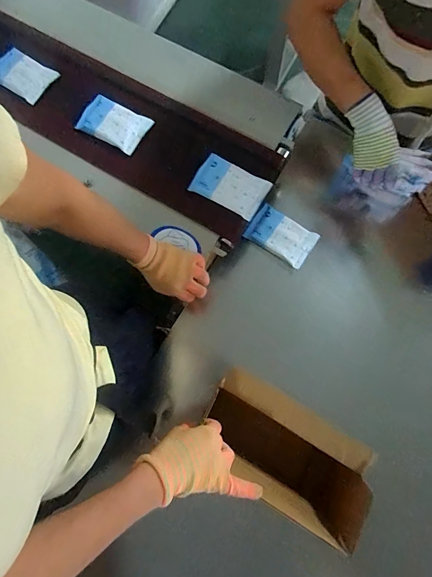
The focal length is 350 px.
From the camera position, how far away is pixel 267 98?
2.320 ft

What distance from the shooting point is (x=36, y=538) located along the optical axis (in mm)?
344

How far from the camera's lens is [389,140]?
64.9 cm

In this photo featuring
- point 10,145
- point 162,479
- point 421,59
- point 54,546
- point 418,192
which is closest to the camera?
point 10,145

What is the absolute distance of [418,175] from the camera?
649 millimetres

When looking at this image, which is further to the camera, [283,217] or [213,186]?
[283,217]

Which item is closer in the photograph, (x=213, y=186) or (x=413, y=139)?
(x=213, y=186)

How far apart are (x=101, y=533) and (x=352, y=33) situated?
0.893 m

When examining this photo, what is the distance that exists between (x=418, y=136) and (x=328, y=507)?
73.2 centimetres

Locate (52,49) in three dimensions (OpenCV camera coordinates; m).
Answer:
(-0.340, -0.499, 0.727)

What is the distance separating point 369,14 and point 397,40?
0.070 m

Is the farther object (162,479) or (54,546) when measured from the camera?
(162,479)

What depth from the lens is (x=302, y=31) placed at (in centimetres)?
62.5

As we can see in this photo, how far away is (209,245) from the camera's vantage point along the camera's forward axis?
641mm

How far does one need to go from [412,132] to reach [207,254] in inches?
20.04

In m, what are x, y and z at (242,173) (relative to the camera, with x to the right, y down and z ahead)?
(0.049, -0.213, 0.646)

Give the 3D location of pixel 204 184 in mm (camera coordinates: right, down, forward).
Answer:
(-22, -193, 645)

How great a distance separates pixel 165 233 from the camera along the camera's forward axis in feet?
2.121

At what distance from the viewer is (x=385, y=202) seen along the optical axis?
2.457 ft

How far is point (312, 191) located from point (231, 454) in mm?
588

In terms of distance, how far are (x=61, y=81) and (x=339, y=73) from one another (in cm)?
54.4

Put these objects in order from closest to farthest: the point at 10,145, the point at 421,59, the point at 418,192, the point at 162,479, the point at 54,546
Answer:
the point at 10,145 → the point at 54,546 → the point at 162,479 → the point at 421,59 → the point at 418,192

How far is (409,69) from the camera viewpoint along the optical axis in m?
0.620
